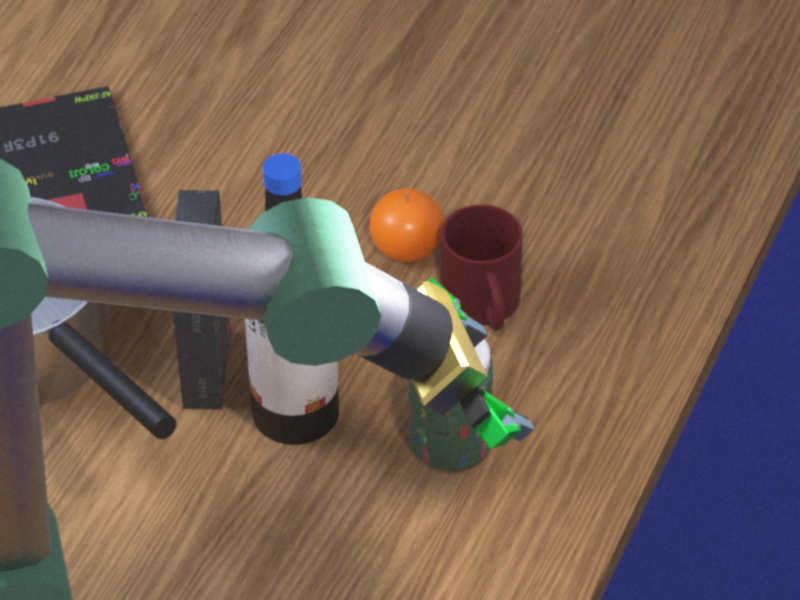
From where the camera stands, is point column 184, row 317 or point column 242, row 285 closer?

point column 242, row 285

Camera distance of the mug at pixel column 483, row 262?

2.44 m

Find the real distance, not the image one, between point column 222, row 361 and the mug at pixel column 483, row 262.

0.24 m

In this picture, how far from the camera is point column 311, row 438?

2.41 m

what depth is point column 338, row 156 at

2.65 m

